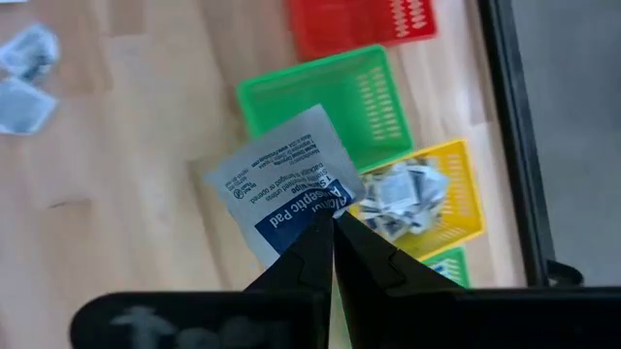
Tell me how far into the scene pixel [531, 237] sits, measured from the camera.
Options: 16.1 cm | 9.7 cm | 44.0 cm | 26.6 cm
44.0 cm
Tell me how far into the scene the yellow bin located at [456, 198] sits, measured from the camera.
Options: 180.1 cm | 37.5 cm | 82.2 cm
37.5 cm
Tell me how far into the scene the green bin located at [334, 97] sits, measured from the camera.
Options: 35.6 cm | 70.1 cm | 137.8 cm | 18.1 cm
35.6 cm
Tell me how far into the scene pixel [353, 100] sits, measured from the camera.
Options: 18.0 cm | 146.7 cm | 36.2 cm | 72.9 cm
36.2 cm
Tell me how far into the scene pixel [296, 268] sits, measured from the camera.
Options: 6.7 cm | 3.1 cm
6.7 cm
